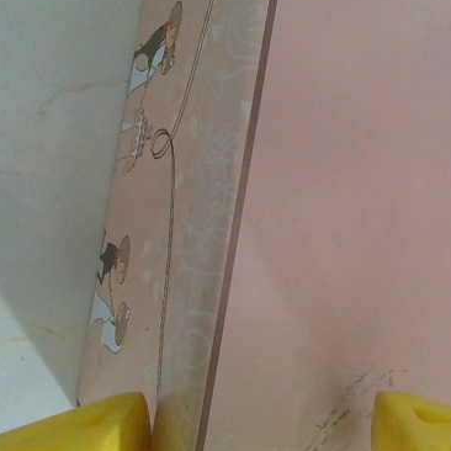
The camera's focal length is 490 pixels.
left/right + up/down from the tool axis to the flat pink tin seen at <376, 190>
Report lengths in mm. Roughly is fine. Right by 21 millimeters and up by 40 millimeters.
How far is the flat pink tin seen at <376, 190> beyond where the jaws currently end, along the gripper axis, in mm? Roughly is fine. 17 millimeters.
